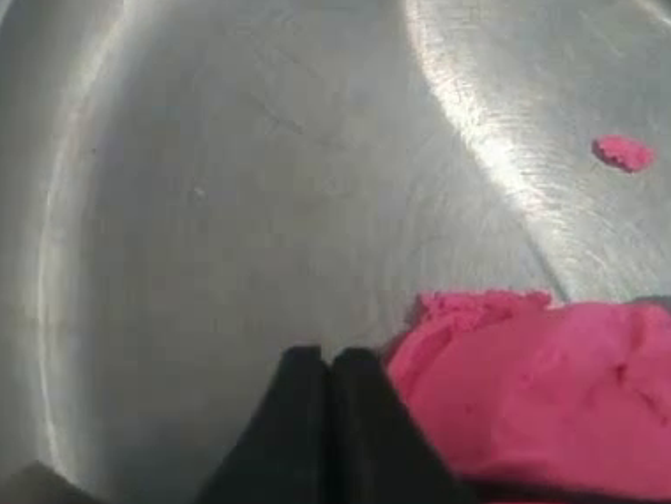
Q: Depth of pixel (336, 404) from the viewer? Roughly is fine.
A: 10 centimeters
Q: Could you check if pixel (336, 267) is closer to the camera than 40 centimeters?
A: yes
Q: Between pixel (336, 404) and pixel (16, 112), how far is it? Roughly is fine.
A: 7 centimeters
